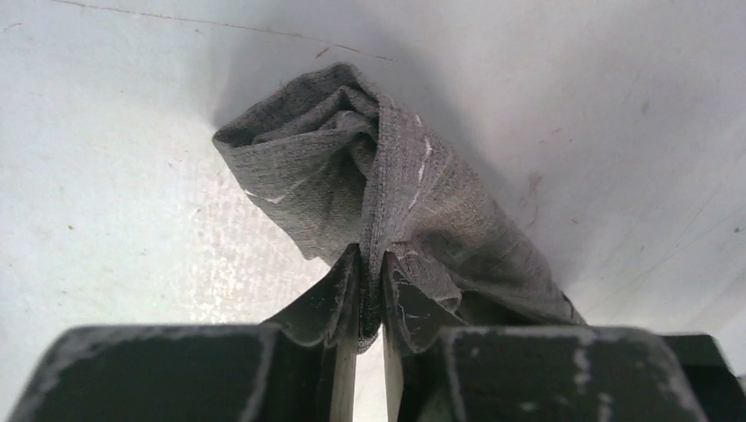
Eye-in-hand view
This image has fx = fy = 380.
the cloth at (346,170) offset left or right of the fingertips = 10 millimeters to the left
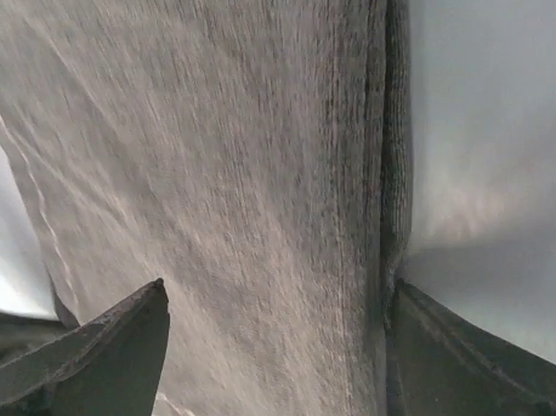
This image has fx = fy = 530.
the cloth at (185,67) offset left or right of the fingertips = 30 millimeters to the left
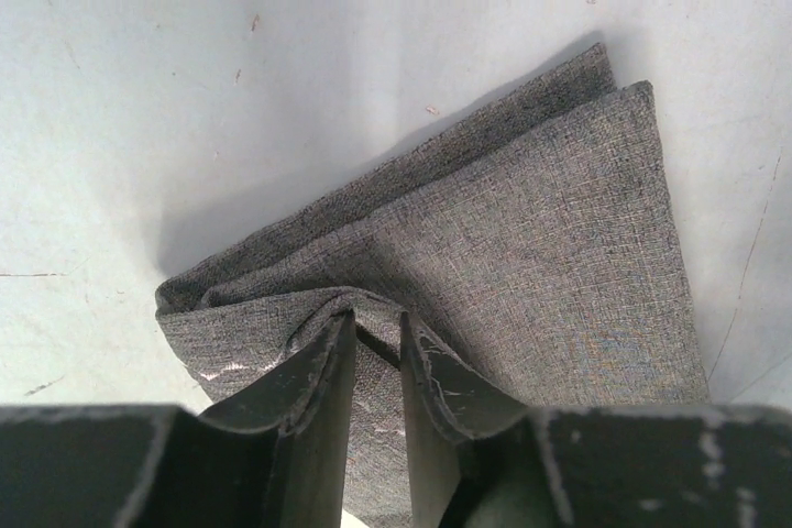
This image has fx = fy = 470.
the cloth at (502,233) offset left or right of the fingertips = 44 millimeters to the right
